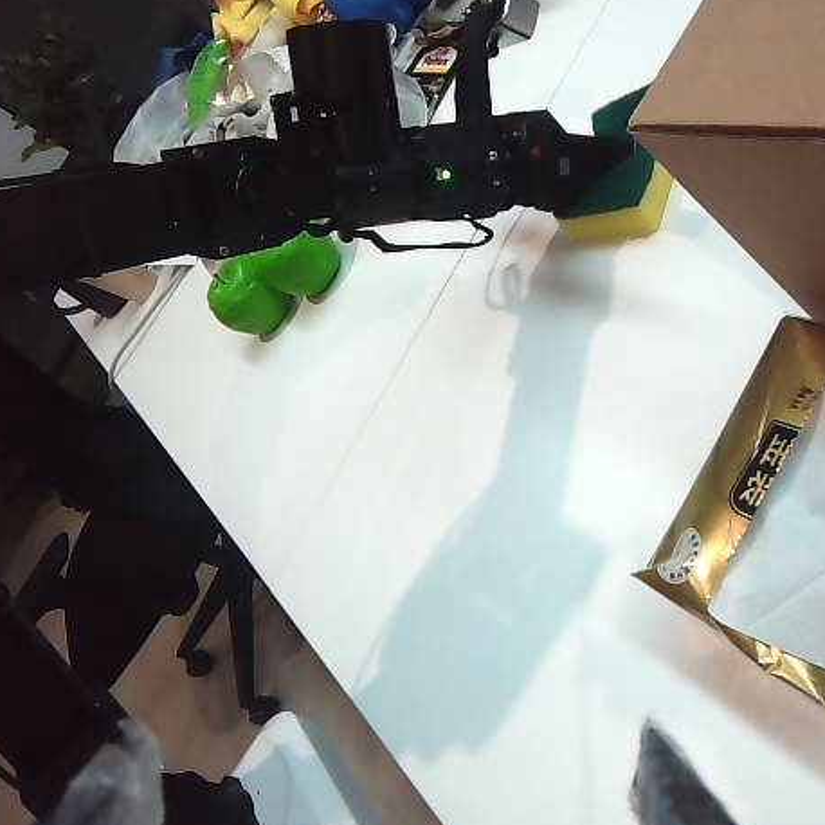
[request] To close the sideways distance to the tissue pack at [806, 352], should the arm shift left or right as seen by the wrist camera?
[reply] right
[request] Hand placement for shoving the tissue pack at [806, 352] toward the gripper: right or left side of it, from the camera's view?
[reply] right
